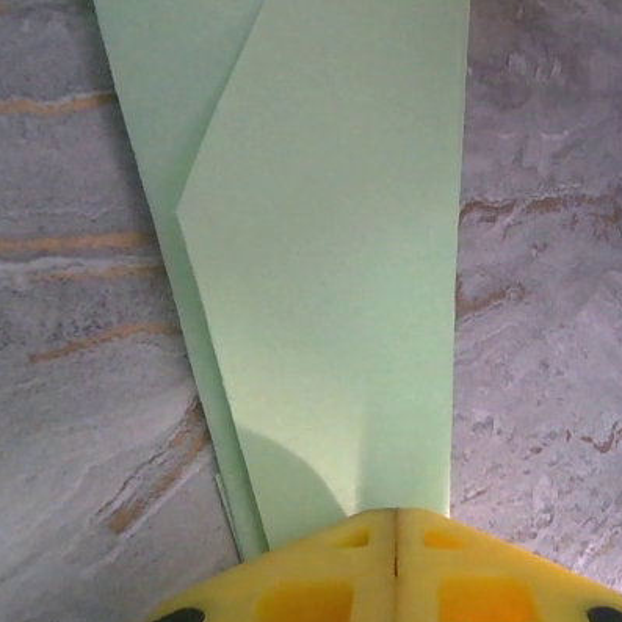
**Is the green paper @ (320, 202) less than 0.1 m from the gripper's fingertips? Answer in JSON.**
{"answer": true}

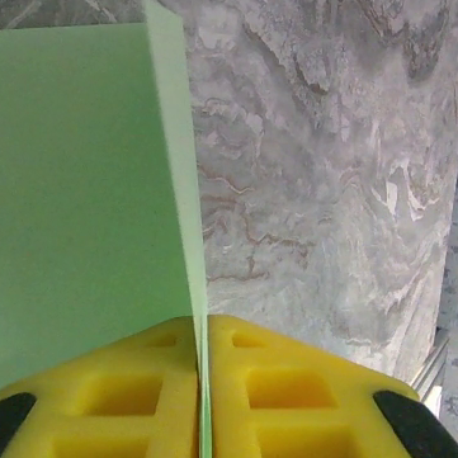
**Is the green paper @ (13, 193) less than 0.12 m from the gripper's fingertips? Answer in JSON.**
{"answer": true}

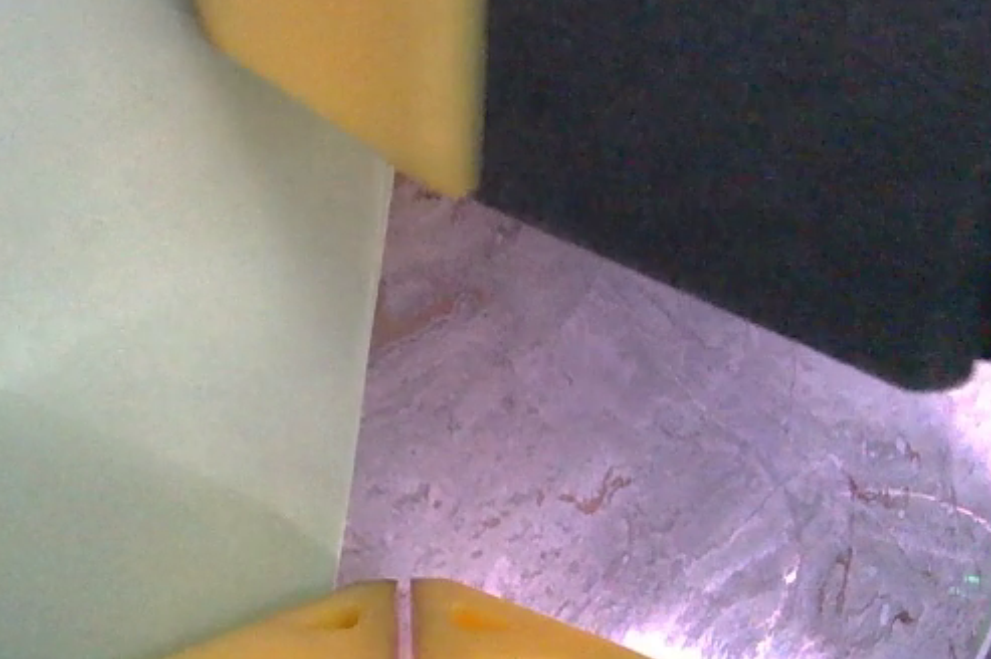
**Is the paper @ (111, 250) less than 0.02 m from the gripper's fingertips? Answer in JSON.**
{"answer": false}

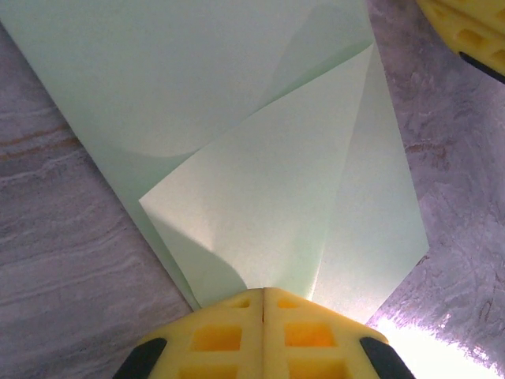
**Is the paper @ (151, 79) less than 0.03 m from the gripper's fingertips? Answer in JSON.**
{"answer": false}

